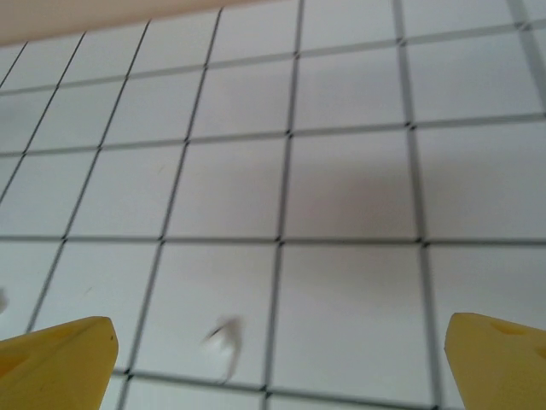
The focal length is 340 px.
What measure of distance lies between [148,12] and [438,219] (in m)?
0.424

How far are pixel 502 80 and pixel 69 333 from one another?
0.332 m

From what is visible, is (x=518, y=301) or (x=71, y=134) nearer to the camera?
(x=518, y=301)

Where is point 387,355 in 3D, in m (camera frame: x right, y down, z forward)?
(0.070, 0.089, 0.203)

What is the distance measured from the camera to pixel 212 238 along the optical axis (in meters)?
0.268

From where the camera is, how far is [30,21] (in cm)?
45.7

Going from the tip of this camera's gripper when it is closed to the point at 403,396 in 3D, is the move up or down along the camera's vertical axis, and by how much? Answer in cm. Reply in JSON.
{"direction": "down", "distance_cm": 7.4}

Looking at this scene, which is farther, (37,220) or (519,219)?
(37,220)

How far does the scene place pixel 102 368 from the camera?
0.286 feet

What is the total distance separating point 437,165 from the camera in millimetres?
252

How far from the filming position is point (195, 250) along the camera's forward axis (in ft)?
0.873

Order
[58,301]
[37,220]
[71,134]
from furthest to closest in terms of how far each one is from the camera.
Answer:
[71,134] > [37,220] > [58,301]

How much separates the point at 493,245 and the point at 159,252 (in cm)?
24.2

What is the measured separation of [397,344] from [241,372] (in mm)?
100

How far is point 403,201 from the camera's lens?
245 mm

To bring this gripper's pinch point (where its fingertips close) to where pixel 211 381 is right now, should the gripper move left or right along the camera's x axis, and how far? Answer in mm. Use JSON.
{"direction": "left", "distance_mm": 42}

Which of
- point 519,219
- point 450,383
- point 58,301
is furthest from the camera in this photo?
point 58,301

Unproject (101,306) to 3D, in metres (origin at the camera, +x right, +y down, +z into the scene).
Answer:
(-0.134, 0.077, 0.263)

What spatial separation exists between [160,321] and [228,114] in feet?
0.638

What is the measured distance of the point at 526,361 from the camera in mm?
65

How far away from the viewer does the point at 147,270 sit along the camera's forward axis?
10.56 inches

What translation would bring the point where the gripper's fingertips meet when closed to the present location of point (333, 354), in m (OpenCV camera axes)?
(0.036, 0.057, 0.117)

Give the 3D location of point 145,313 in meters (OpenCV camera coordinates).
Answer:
(-0.096, 0.078, 0.252)

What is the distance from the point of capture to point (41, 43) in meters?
0.470

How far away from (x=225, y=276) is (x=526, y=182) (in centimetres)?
22.2

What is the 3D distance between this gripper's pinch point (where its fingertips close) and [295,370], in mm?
137

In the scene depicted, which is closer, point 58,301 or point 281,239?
point 281,239
